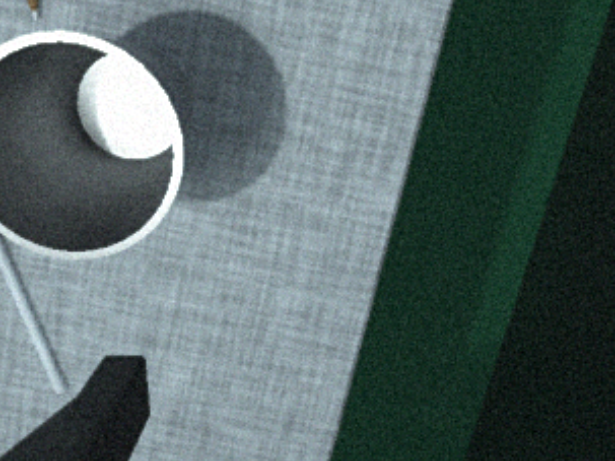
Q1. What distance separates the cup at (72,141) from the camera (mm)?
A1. Close to 381 mm.

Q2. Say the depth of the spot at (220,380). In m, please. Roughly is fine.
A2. I'd say 0.44 m.

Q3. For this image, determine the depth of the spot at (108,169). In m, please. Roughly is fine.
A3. Close to 0.38 m.

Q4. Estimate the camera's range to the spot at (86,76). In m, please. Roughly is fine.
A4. Its depth is about 0.39 m.

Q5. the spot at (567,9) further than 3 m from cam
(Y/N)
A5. N

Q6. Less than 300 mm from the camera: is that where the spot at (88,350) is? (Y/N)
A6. N

